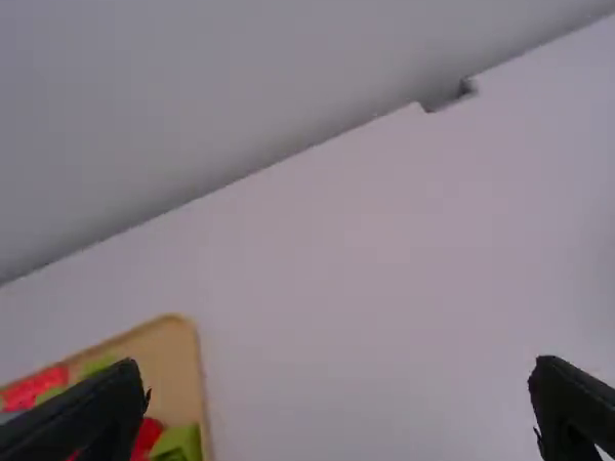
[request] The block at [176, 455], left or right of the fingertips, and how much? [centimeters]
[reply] Left 13.0 cm
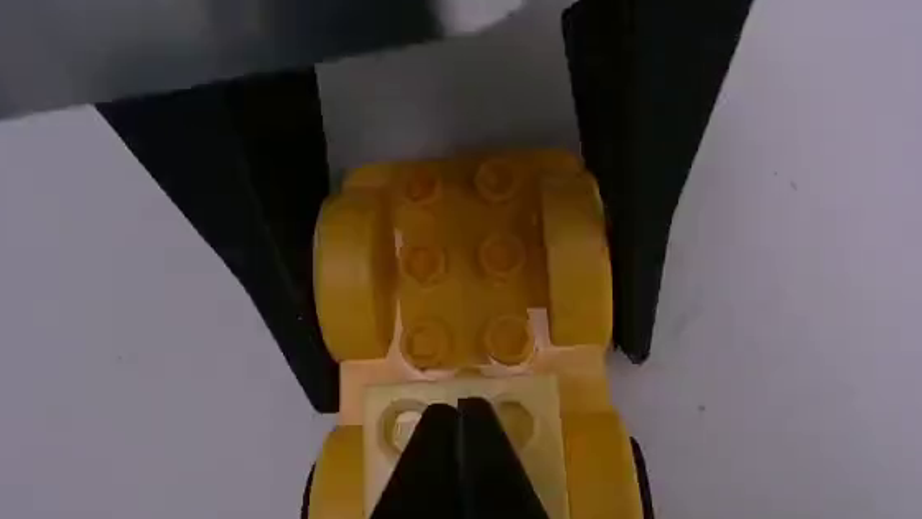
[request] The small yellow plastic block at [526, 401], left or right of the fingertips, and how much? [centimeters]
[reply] Right 1.0 cm
